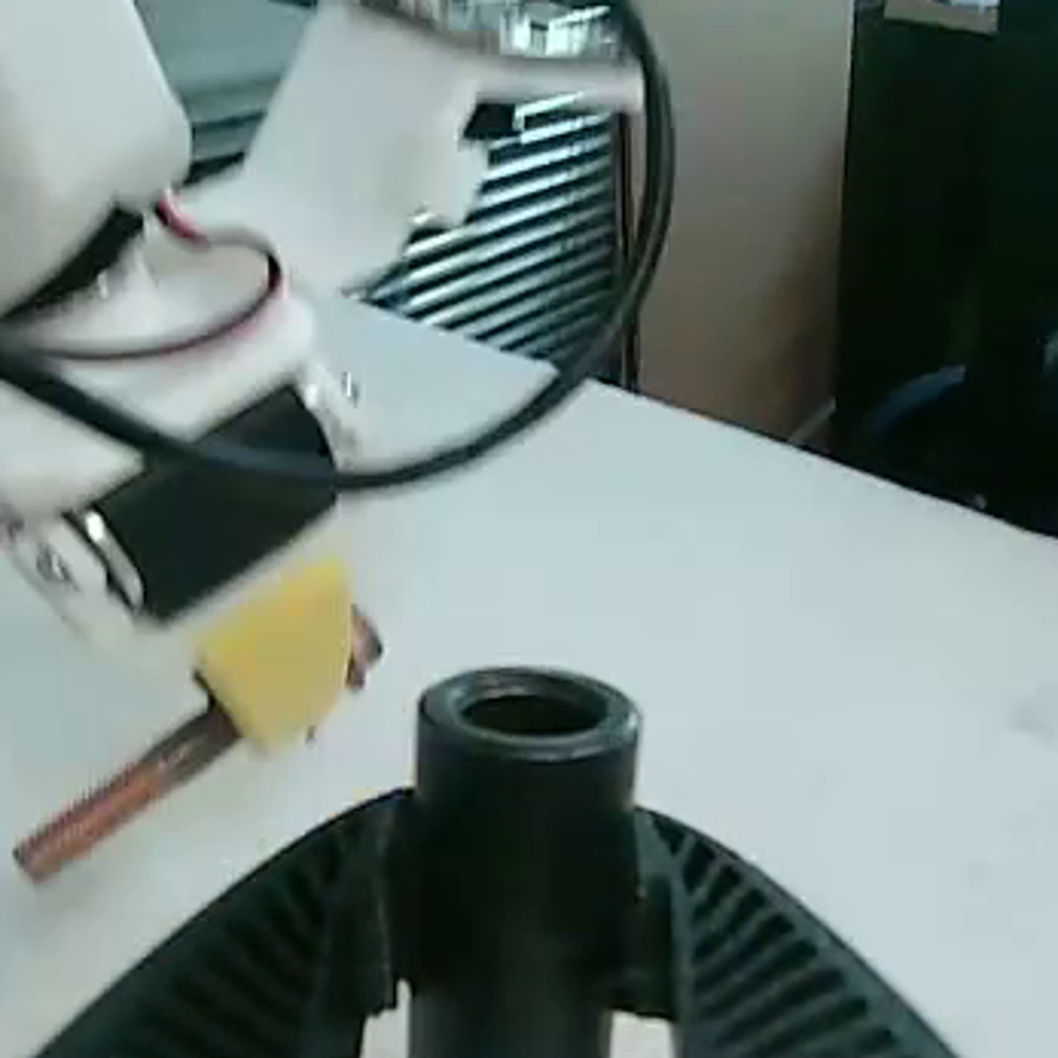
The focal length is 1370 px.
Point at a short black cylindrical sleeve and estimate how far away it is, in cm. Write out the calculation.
Location: (522, 937)
Edges: (410, 896), (638, 896)
Apparent size = 638 - 410 = 228 px
Actual size ≈ 2.1 cm
Distance from the camera = focal length · actual size / apparent size = 1370 · 2.1 / 228 = 12.6 cm
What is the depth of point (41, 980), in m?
0.287
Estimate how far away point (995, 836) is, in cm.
33.4
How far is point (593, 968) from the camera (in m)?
0.129
